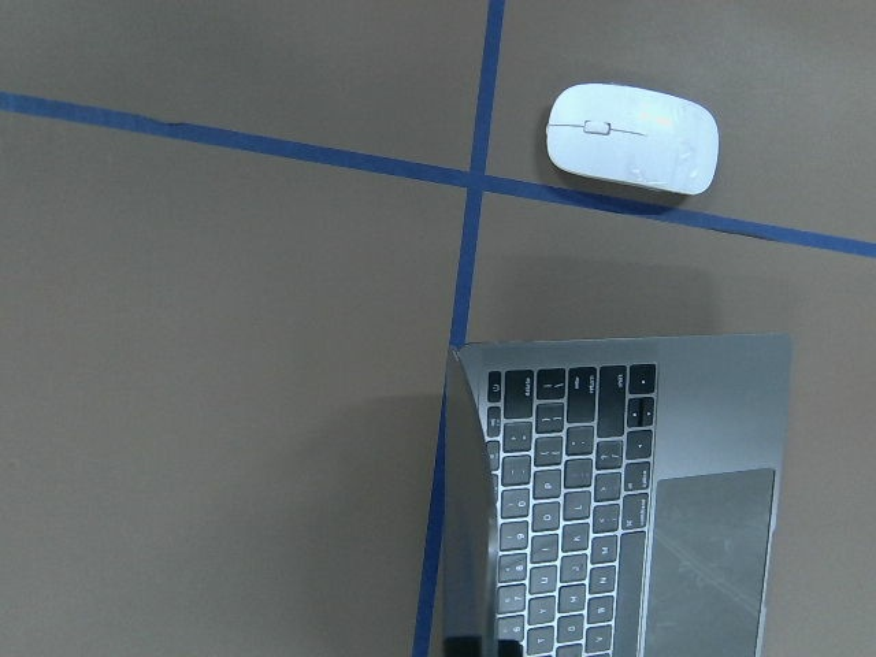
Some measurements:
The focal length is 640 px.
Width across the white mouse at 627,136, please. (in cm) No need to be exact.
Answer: 6
